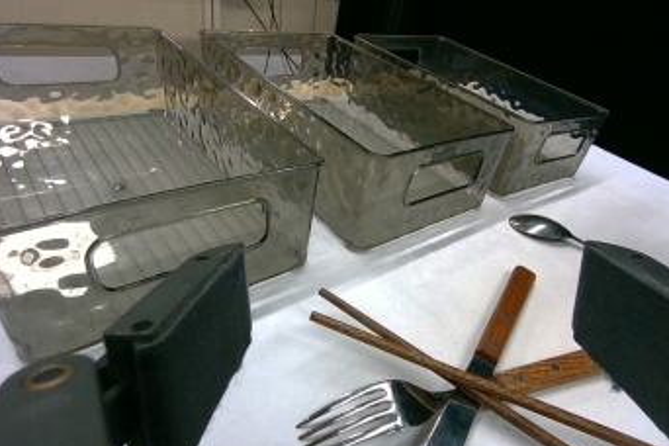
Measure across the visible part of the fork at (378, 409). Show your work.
True size ≈ 6.6 cm
Edges: (299, 436), (435, 391)
Size in pixels = √((435 − 299)² + (436 − 391)²) = 143 px
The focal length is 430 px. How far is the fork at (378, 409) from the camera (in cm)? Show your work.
Depth = focal length × true size / size in pixels = 430 × 6.6 / 143 = 19.8 cm
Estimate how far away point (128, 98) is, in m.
0.386
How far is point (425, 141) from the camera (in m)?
0.424
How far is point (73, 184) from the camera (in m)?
0.293
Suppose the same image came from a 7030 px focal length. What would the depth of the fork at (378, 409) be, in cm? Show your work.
Depth = focal length × true size / size in pixels = 7030 × 6.6 / 143 = 324.5 cm
